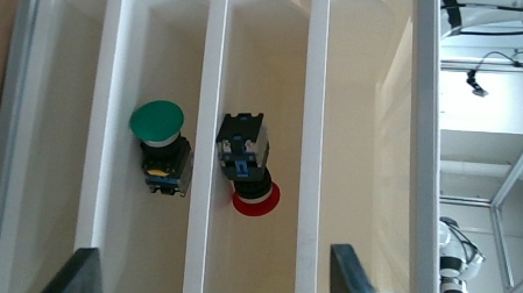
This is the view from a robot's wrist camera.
If we keep only the pixel columns to the left of the red-capped button located at (248, 169)'s center, is the green-capped button located at (158, 144)'s center kept?
(a) yes (b) no
a
Suppose the picture is rotated 180 degrees. Which side of the gripper would the green-capped button located at (158, 144) then be on, right or left?
(a) right (b) left
a
